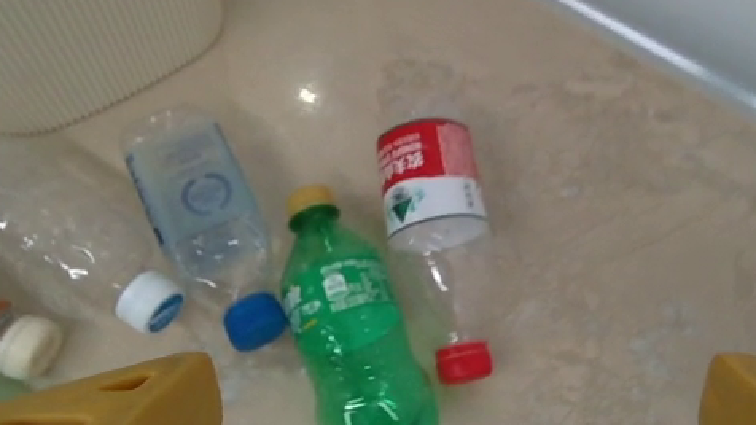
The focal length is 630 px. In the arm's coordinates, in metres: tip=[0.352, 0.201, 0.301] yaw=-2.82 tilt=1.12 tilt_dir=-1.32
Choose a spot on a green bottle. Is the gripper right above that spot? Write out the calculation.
Green bottle: pixel (349, 328)
Spot straight below the gripper: below the image
Error right in the image ≈ -0.030 m
Error up in the image ≈ 0.094 m
Image right, in the arm's axes = (cos(yaw), sin(yaw)) = (cos(-2.82), sin(-2.82)) = (-0.949, -0.316)
Image up, in the arm's axes = (-sin(yaw), cos(yaw)) = (0.316, -0.949)
Move = error right × image right + error up × image up = -0.030 × (-0.949, -0.316) + 0.094 × (0.316, -0.949) = (0.058, -0.080) m
Goal = tip + move = (0.352, 0.201) + (0.058, -0.080) = (0.410, 0.121) m
Length of the move = √(0.058² + (-0.080)²) = 0.099 m
Lined up (within 0.02 m)? 0.099 ≥ 0.02, so no
